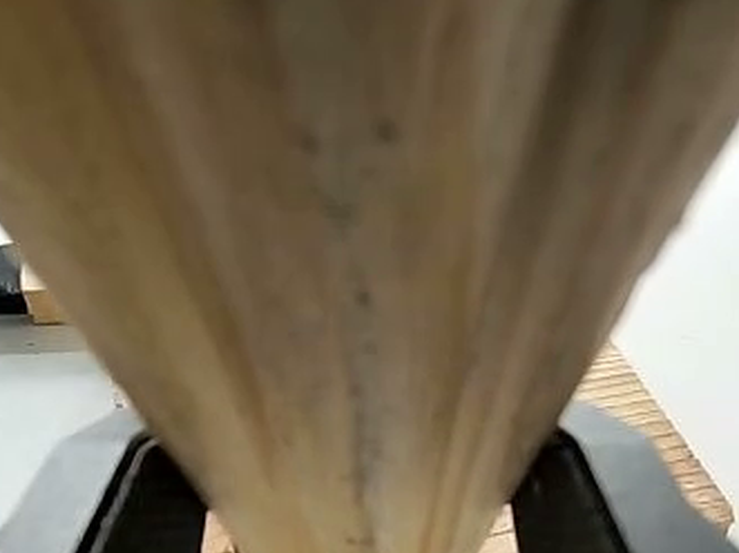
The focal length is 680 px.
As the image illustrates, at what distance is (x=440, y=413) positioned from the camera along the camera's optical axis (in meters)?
0.062

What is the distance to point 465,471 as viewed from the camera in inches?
2.82

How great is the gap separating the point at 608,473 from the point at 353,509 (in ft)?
0.092

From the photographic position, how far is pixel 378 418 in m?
0.061

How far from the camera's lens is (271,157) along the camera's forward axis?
0.043m

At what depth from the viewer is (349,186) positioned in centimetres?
4.4

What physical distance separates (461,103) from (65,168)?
0.025 m

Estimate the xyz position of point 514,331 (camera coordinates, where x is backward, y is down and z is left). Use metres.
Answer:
(-0.056, 0.005, -0.012)

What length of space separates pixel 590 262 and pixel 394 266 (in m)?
0.016

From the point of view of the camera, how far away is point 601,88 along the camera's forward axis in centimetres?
4.3

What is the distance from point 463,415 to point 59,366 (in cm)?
25.5

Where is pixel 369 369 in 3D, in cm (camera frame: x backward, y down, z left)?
(-5.6, 0.8, 0.0)

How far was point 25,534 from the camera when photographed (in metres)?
0.062

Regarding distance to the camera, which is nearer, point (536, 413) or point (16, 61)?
point (16, 61)

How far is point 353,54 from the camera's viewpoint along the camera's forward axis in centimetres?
3.9

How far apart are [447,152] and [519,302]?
16 millimetres

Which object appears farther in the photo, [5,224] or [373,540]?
[373,540]

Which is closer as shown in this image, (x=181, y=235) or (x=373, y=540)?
(x=181, y=235)

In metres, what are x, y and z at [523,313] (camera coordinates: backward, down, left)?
(-0.055, 0.003, -0.013)

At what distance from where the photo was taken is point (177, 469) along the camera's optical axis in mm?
77
